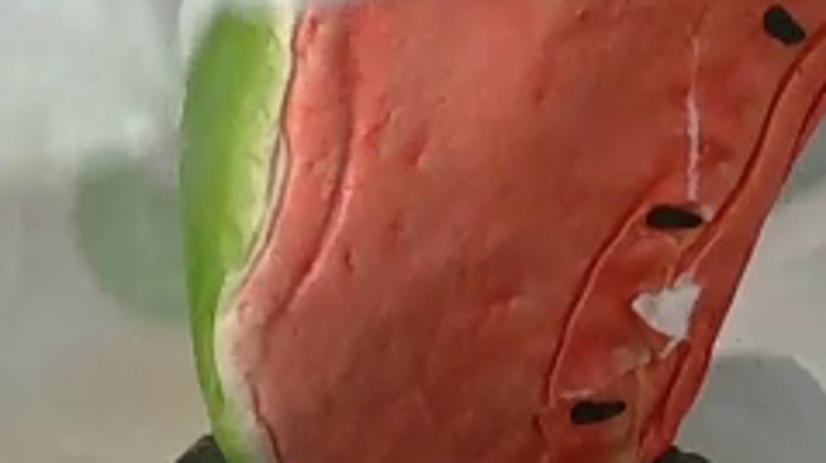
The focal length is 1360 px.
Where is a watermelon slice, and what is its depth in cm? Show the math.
Pixel: (475, 195)
Endpoints: (194, 73), (720, 319)
Apparent span = sqrt((720 - 194)**2 + (319 - 73)**2) = 581 px
Actual span ~ 5.2 cm
Distance = focal length * actual span / apparent span = 1360 * 5.2 / 581 = 12.2 cm
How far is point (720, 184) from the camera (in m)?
0.12
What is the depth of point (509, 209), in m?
0.12
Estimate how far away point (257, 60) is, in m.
0.11
